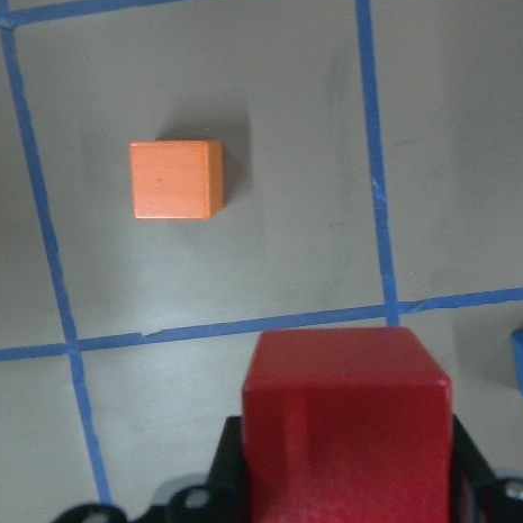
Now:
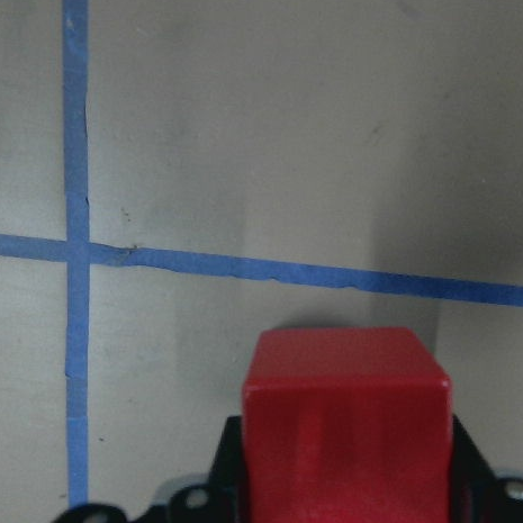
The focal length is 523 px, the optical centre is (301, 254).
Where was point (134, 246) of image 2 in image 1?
[424, 299]
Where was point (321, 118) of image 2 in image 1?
out of view
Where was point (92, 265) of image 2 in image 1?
[400, 315]
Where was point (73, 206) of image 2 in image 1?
[386, 283]
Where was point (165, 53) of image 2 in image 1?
[430, 187]
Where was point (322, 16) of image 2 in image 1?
[515, 146]
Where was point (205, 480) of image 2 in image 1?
on the gripper
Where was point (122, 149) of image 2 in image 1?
[411, 244]
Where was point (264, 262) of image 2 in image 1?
[503, 291]
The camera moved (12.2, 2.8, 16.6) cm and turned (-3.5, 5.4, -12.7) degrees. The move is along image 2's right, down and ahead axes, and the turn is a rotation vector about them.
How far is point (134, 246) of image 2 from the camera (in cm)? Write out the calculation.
Same point in image 1: (424, 299)
Lens distortion: small
With the camera's turn undone = (424, 299) rotated by (3.5, -5.4, 12.7) degrees = (364, 287)
Parallax in x = 364 - 134 = 230 px
Pixels from centre = 364 - 301 = 63 px
Depth = (focal length * move right - pixels from centre * move ahead) / parallax = (523 * 12.2 - 63 * 16.6) / 230 = (6380.6 - 1045.8) / 230 = 5334.8 / 230 = 23.2 cm
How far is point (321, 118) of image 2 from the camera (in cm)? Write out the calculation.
Same point in image 1: out of view, so can't triangulate
Estimated depth ~ 21.8 cm
